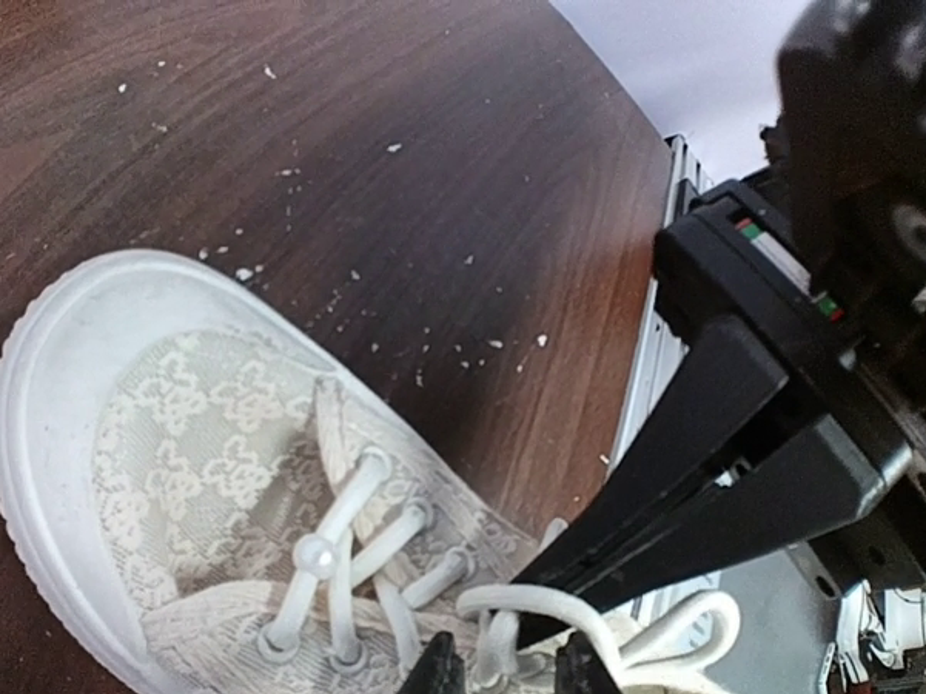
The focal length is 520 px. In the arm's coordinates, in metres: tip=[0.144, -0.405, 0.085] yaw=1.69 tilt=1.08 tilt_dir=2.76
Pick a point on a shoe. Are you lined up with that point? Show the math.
Shoe: at (234, 525)
Going straight down, the gripper lands at: (347, 635)
Offset right in the image: about -0.047 m
Offset up in the image: about 0.023 m
Image right, in the arm's axes = (cos(yaw), sin(yaw)) = (cos(1.69), sin(1.69)) = (-0.119, 0.993)
Image up, in the arm's axes = (-sin(yaw), cos(yaw)) = (-0.993, -0.119)
Move = offset right * image right + offset up * image up = -0.047 * (-0.119, 0.993) + 0.023 * (-0.993, -0.119) = (-0.017, -0.049) m
Target = tip + move = (0.144, -0.405) + (-0.017, -0.049) = (0.127, -0.454) m
Length of the move = sqrt((-0.017)^2 + (-0.049)^2) = 0.052 m
Lined up (within 0.02 m)? 0.052 >= 0.02, so no
